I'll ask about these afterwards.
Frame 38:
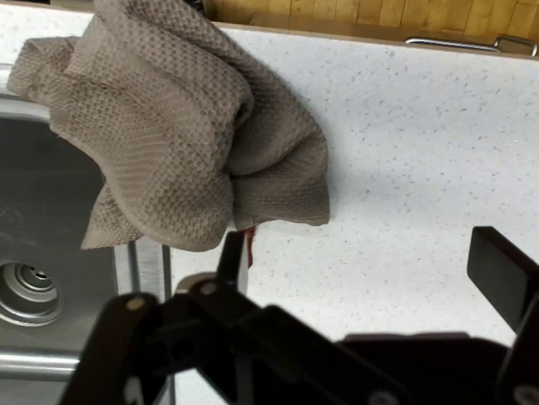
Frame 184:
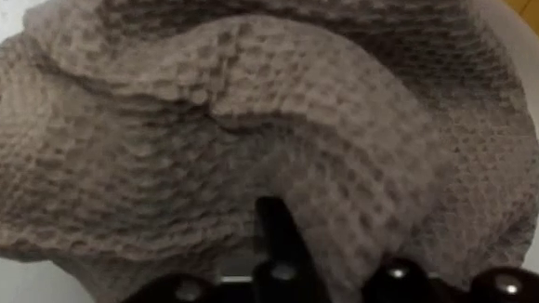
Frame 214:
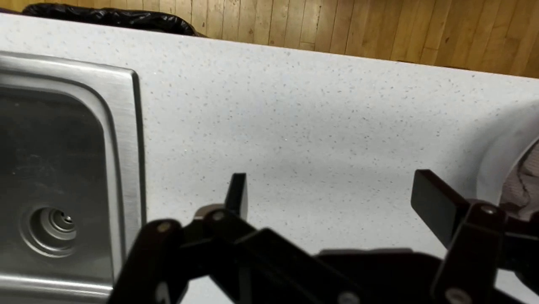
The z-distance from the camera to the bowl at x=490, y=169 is 34.0 centimetres.
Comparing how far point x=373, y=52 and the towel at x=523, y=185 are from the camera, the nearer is the towel at x=523, y=185.
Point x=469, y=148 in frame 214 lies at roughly 37.9 centimetres from the camera.
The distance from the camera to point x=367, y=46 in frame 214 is 114.4 centimetres.
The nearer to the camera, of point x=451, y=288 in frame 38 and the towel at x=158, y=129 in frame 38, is the towel at x=158, y=129 in frame 38.
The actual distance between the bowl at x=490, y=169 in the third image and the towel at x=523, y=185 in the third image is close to 4.7 centimetres.
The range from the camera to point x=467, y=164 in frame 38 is 33.2 centimetres.
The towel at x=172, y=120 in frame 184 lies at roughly 15.3 centimetres from the camera.
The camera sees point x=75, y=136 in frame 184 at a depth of 15.6 centimetres.
